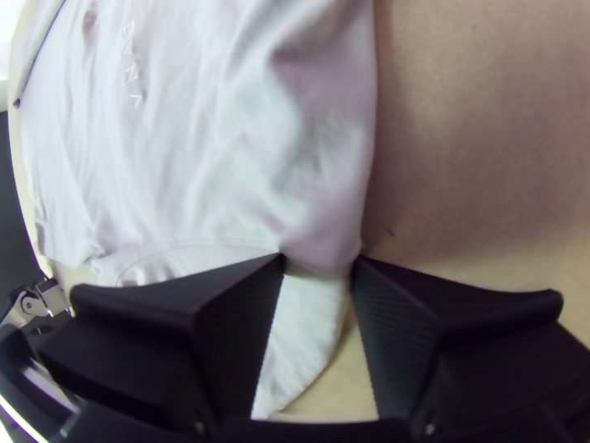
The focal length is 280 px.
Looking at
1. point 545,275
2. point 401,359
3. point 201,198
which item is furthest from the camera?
point 201,198

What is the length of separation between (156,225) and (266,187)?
96 mm

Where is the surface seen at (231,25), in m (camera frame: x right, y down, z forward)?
(-0.029, -0.082, 0.097)

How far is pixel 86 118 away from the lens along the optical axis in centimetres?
17.1

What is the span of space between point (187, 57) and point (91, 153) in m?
0.135

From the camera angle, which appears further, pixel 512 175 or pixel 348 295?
pixel 348 295

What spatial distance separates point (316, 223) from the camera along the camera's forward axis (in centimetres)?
10.0

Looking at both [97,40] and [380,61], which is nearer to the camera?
[380,61]

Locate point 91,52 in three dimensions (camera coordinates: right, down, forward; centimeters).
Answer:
(-16.5, -12.4, 14.7)

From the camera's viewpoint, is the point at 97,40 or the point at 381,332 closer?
the point at 381,332

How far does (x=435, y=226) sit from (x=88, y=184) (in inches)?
10.18

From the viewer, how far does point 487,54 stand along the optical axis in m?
0.065

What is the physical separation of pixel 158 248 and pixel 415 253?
0.487 feet

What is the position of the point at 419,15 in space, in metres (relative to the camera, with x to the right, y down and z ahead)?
(0.041, -0.068, 0.069)

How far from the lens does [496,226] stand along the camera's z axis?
0.085 meters

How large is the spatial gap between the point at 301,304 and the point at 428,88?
103 mm

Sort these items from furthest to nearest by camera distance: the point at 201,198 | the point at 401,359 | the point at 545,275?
1. the point at 201,198
2. the point at 545,275
3. the point at 401,359

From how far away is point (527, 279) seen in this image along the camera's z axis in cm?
8.5

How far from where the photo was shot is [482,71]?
2.67 inches

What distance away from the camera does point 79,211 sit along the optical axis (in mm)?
227

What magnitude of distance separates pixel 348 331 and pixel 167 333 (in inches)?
4.06

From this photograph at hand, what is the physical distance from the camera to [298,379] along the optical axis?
0.527ft

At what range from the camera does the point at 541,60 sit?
0.055 meters
